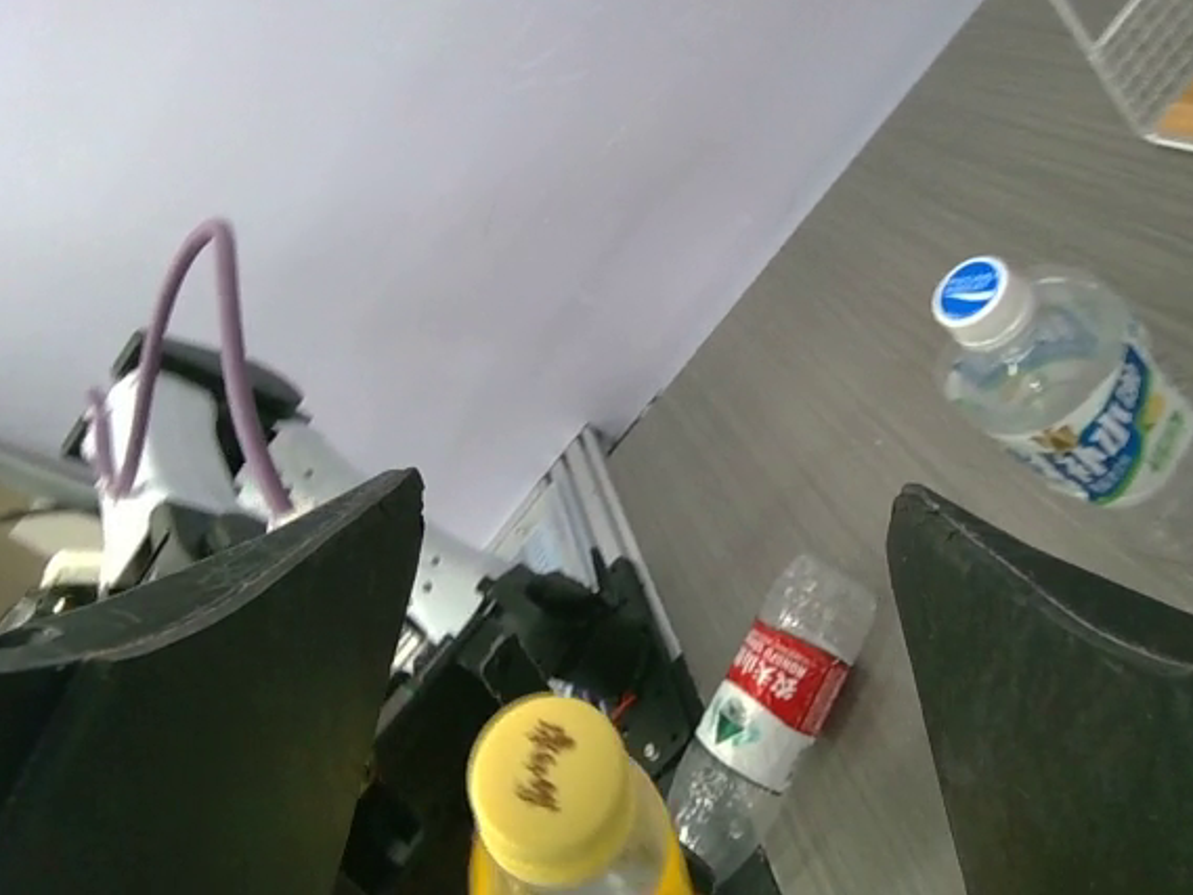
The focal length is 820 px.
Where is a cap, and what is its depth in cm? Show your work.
Location: (548, 768)
Opposite edges: (474, 810), (631, 771)
Apparent span = sqrt((631 - 474)**2 + (810 - 771)**2) = 162 px
Physical span ~ 2.9 cm
Depth = focal length * physical span / apparent span = 820 * 2.9 / 162 = 14.7 cm
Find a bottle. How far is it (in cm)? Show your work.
Location: (1051, 369)
Opposite edges: (1040, 474), (1148, 338)
Apparent span = sqrt((1148 - 1040)**2 + (474 - 338)**2) = 174 px
Physical span ~ 6.8 cm
Depth = focal length * physical span / apparent span = 820 * 6.8 / 174 = 32.0 cm
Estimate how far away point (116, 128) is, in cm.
64.5
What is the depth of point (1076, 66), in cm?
59.3
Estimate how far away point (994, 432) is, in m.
0.323
